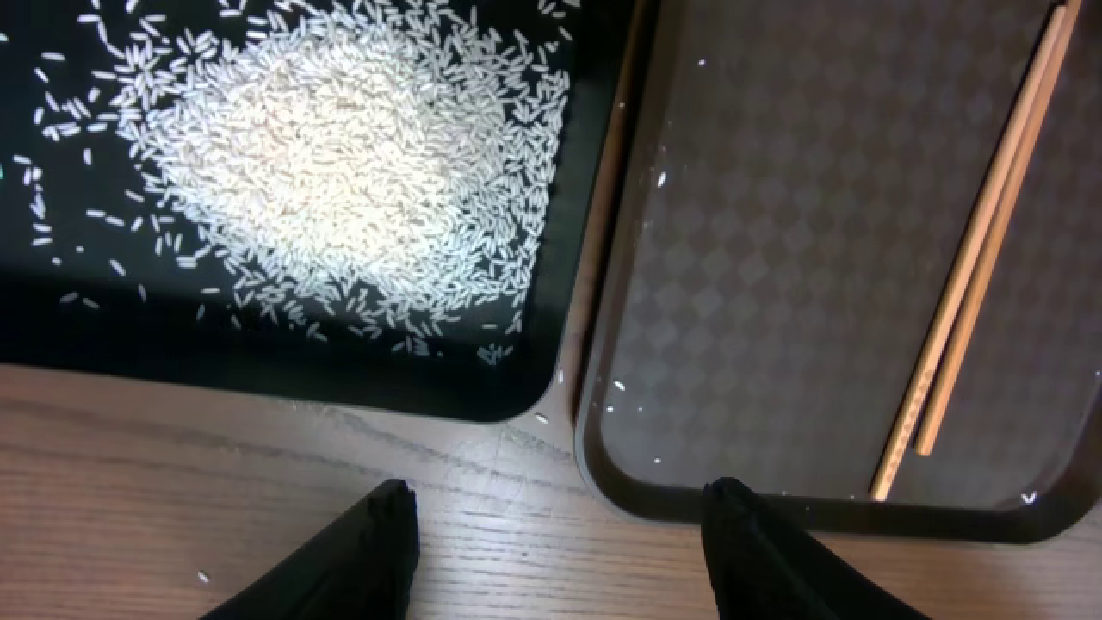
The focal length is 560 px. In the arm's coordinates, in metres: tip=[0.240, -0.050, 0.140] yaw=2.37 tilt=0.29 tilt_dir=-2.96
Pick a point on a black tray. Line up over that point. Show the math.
Black tray: pixel (140, 341)
Where the gripper would land: (493, 315)
Offset right in the image ~ -0.134 m
Offset up in the image ~ -0.005 m
Image right, in the arm's axes = (cos(yaw), sin(yaw)) = (cos(2.37), sin(2.37)) = (-0.717, 0.697)
Image up, in the arm's axes = (-sin(yaw), cos(yaw)) = (-0.697, -0.717)
Move = offset right * image right + offset up * image up = -0.134 * (-0.717, 0.697) + (-0.005) * (-0.697, -0.717) = (0.100, -0.090) m
Goal = tip + move = (0.240, -0.050) + (0.100, -0.090) = (0.340, -0.140) m
Length of the move = sqrt(0.100**2 + (-0.090)**2) = 0.135 m
Lined up to begin with (within 0.02 m)? 0.135 >= 0.02, so no
